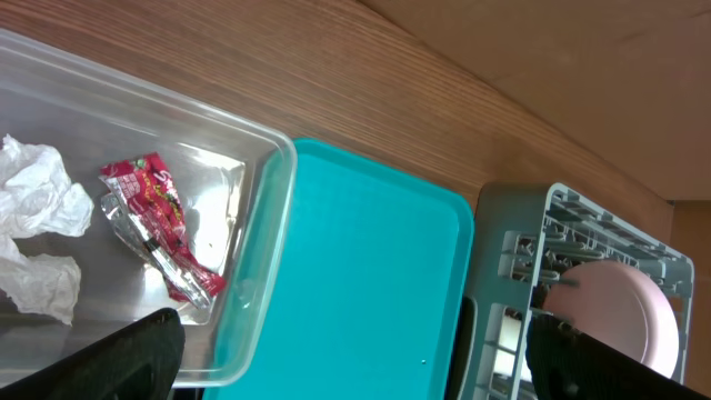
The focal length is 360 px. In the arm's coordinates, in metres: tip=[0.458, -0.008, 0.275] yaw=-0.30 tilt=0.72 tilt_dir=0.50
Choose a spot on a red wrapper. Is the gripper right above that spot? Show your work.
Red wrapper: at (139, 179)
Spot straight below the gripper: (197, 244)
Error right in the image ≈ -0.048 m
Error up in the image ≈ 0.055 m
Image right, in the arm's axes = (cos(yaw), sin(yaw)) = (cos(-0.30), sin(-0.30)) = (0.955, -0.296)
Image up, in the arm's axes = (-sin(yaw), cos(yaw)) = (0.296, 0.955)
Move = error right × image right + error up × image up = -0.048 × (0.955, -0.296) + 0.055 × (0.296, 0.955) = (-0.030, 0.067) m
Target = tip + move = (0.458, -0.008) + (-0.030, 0.067) = (0.428, 0.059) m
Length of the move = √((-0.030)² + 0.067²) = 0.073 m
Lined up (within 0.02 m)? 0.073 ≥ 0.02, so no
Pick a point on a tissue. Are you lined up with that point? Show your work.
Tissue: at (46, 205)
Spot straight below the gripper: (197, 244)
Error right in the image ≈ -0.108 m
Error up in the image ≈ 0.034 m
Image right, in the arm's axes = (cos(yaw), sin(yaw)) = (cos(-0.30), sin(-0.30)) = (0.955, -0.296)
Image up, in the arm's axes = (-sin(yaw), cos(yaw)) = (0.296, 0.955)
Move = error right × image right + error up × image up = -0.108 × (0.955, -0.296) + 0.034 × (0.296, 0.955) = (-0.093, 0.064) m
Target = tip + move = (0.458, -0.008) + (-0.093, 0.064) = (0.365, 0.056) m
Length of the move = √((-0.093)² + 0.064²) = 0.113 m
Lined up (within 0.02 m)? 0.113 ≥ 0.02, so no
